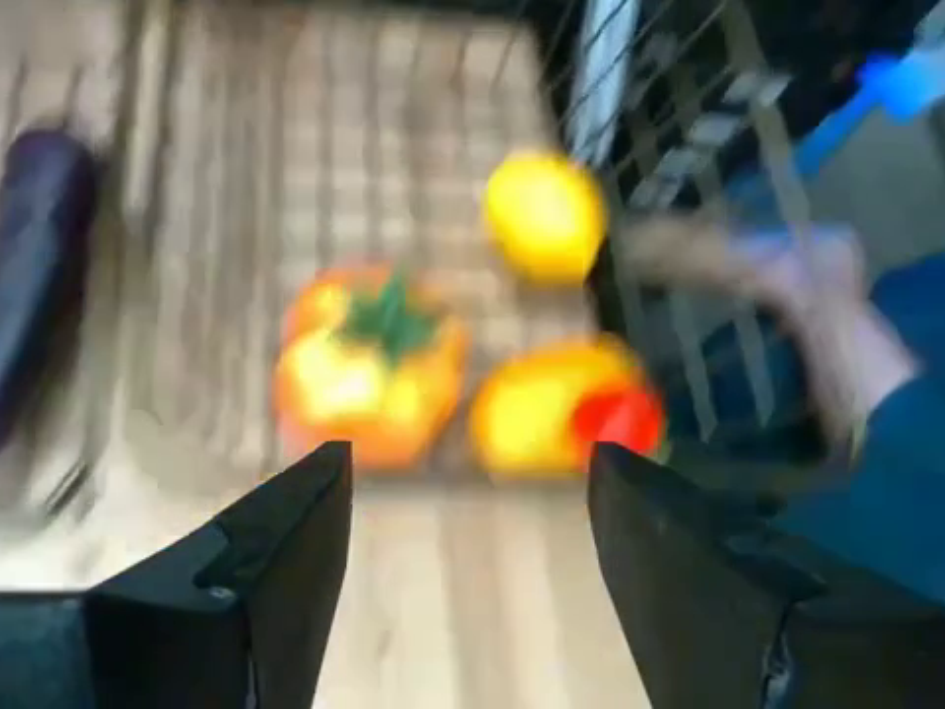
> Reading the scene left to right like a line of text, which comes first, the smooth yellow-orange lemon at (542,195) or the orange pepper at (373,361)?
The orange pepper.
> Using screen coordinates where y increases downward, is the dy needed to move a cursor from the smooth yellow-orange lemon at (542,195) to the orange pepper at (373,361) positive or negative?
Positive.
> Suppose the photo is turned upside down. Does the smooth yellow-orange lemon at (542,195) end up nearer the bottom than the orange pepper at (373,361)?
Yes.
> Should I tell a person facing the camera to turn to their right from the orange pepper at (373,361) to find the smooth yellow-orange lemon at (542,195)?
No.
